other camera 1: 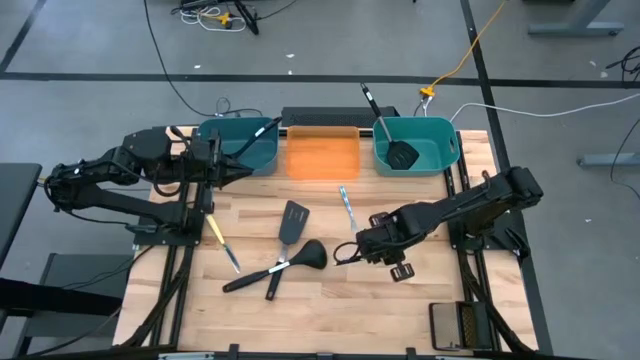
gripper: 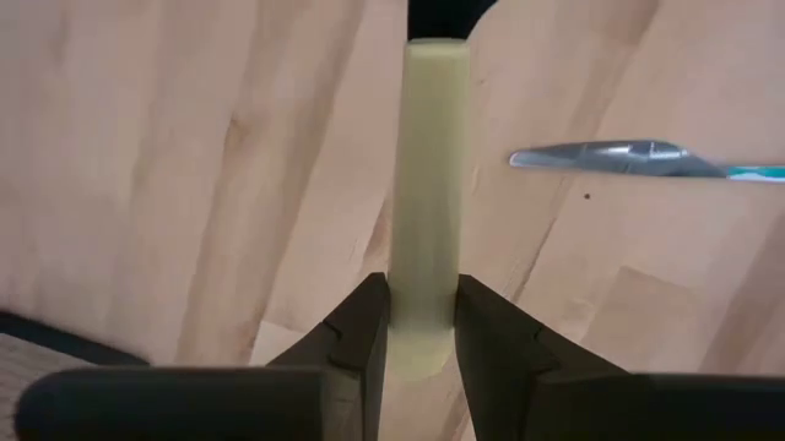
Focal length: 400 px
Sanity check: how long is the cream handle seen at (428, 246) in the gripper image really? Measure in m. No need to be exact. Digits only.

0.08

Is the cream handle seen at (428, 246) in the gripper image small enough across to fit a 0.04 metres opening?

yep

